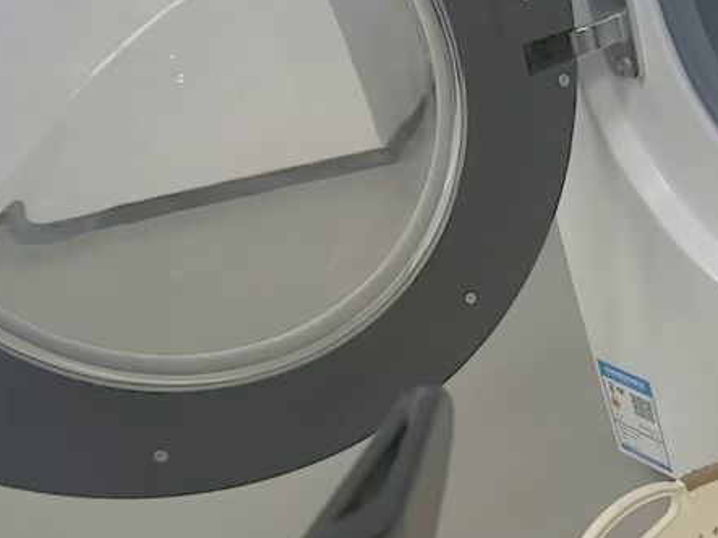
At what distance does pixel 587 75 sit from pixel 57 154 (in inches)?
12.09

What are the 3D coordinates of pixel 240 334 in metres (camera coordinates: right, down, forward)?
(-0.063, 0.038, 0.489)

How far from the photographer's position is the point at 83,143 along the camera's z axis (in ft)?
1.419

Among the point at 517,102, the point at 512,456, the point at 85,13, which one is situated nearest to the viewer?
the point at 85,13

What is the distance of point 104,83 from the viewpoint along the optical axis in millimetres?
425

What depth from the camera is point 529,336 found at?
3.213 feet

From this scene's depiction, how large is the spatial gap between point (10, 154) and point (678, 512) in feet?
1.413

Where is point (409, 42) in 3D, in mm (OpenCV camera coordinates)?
(28, -123, 446)

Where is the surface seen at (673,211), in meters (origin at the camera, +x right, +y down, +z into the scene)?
(0.207, -0.039, 0.501)

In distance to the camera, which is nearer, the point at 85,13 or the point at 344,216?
the point at 85,13

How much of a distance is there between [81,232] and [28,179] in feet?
0.113

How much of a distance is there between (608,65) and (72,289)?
1.104 feet

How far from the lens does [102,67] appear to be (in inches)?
16.64

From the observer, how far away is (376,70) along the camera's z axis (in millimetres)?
449

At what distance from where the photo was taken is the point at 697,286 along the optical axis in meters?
0.503

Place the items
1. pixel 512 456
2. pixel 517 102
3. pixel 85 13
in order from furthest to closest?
1. pixel 512 456
2. pixel 517 102
3. pixel 85 13

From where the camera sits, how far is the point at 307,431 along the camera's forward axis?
1.690 feet

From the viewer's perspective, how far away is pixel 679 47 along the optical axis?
44.2 centimetres

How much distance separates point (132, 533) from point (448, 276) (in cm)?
56.5

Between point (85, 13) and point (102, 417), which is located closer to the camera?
point (85, 13)

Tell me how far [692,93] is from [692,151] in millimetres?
40

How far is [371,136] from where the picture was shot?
462 mm

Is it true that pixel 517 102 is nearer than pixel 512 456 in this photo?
Yes
